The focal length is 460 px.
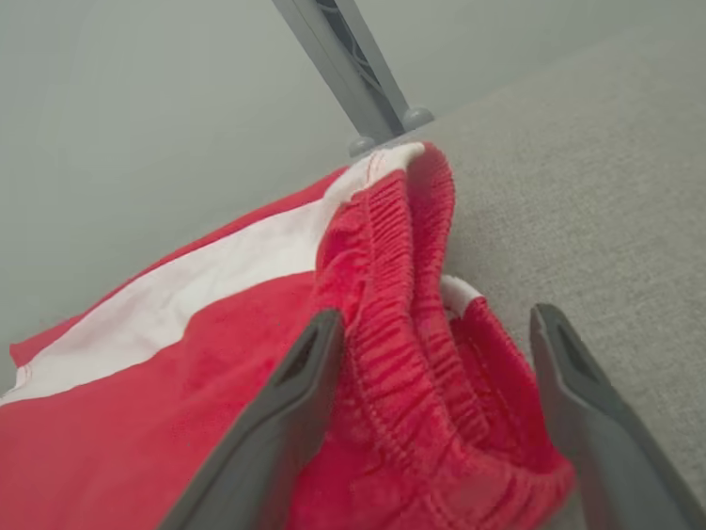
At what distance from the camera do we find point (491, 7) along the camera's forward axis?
1.464 ft

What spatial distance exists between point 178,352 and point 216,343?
3.2cm

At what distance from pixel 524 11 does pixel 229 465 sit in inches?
20.16

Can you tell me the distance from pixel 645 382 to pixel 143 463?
0.528 feet

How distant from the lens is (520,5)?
0.44m

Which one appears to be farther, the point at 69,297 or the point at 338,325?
the point at 69,297

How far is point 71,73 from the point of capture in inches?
20.57

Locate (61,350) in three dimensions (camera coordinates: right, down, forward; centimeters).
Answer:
(-15.1, 4.5, 27.0)

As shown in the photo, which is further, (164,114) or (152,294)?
(164,114)

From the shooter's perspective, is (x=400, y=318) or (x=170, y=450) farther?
(x=170, y=450)

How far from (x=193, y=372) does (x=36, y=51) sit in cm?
48.3

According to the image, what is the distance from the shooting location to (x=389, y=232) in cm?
12.8

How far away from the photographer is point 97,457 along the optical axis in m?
0.19

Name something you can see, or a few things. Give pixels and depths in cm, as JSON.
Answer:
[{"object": "garment", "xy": [204, 394], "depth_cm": 18.1}]

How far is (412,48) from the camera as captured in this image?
1.597 ft

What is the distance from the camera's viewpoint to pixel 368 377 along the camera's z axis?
10.4cm

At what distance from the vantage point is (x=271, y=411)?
81 millimetres

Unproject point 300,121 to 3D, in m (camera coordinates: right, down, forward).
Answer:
(-0.060, -0.167, 0.548)
